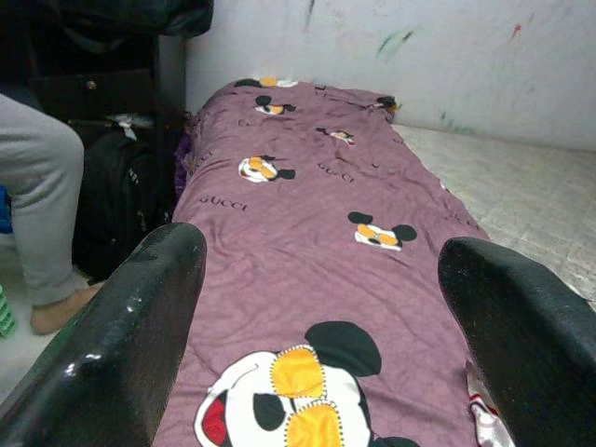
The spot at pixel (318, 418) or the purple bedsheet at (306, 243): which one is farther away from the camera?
the purple bedsheet at (306, 243)

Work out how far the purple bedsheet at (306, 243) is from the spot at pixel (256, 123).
53.5 cm

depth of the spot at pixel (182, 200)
82.3 cm

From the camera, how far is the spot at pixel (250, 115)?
113.5 cm

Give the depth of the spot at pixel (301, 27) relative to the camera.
127.4 cm

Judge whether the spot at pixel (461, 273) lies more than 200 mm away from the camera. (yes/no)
no

